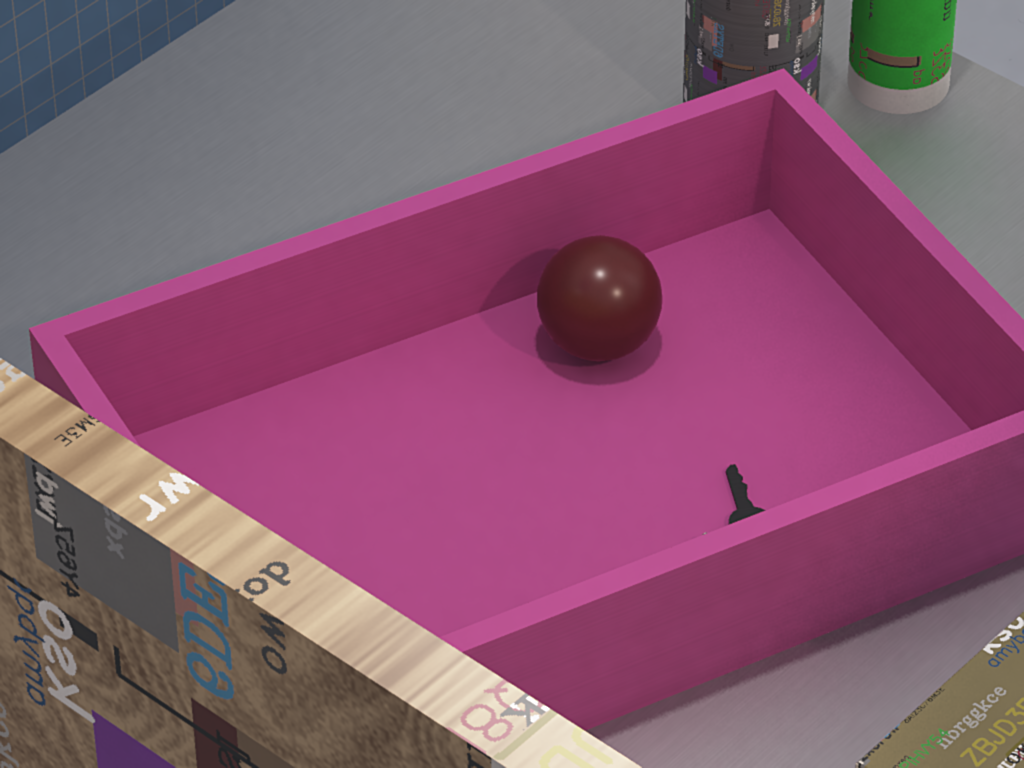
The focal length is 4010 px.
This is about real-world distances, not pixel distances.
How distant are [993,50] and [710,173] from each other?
1.533 meters

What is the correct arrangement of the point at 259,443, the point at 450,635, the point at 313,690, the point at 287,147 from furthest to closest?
the point at 287,147 → the point at 259,443 → the point at 450,635 → the point at 313,690

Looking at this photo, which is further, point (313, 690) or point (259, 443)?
point (259, 443)

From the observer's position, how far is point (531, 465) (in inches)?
69.68

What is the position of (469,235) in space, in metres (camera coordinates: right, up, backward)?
(-0.019, 0.067, -1.811)

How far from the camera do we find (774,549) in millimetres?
1645

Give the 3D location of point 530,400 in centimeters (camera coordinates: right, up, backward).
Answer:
(0.8, -0.7, -180.1)

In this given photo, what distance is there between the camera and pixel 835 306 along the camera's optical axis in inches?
72.73

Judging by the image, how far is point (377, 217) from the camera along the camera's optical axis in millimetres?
1784

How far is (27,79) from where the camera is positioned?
2.108 metres

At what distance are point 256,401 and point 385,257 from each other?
0.087 meters

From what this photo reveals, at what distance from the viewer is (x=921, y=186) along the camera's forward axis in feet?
6.285

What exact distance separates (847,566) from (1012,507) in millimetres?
83

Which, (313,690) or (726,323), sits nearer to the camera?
(313,690)

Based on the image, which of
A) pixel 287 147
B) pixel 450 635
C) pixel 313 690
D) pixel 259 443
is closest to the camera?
pixel 313 690

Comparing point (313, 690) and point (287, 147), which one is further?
point (287, 147)

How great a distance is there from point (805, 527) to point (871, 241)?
0.212m

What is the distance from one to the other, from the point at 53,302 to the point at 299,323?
0.440ft

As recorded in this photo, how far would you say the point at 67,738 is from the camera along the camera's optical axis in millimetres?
1044

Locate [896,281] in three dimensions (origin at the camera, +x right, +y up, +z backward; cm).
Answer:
(17.3, 4.6, -180.4)

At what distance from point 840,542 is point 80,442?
28.58 inches

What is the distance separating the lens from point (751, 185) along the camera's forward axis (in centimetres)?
188.3

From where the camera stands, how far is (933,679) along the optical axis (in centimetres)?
167.7
